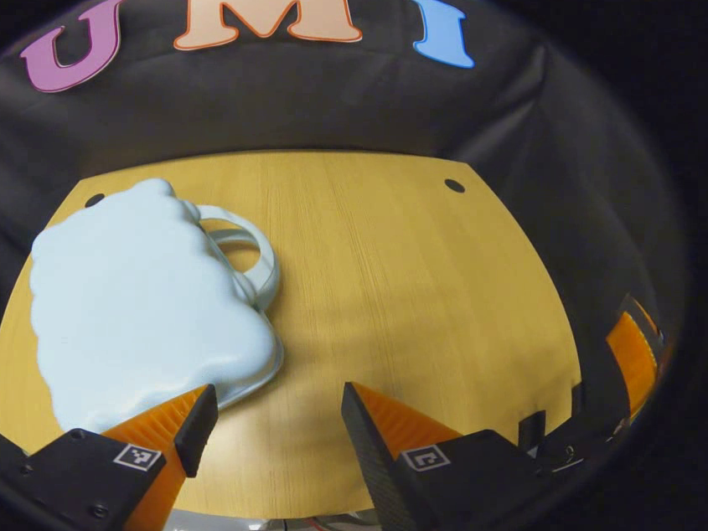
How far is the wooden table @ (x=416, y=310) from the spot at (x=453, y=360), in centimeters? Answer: About 11 cm
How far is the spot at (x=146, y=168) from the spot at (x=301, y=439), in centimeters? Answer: About 74 cm
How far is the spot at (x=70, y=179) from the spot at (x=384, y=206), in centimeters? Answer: About 84 cm
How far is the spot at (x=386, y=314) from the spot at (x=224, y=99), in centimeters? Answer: About 55 cm
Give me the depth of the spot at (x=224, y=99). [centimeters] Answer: About 40 cm
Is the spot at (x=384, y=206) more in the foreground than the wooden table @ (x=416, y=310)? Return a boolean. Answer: False
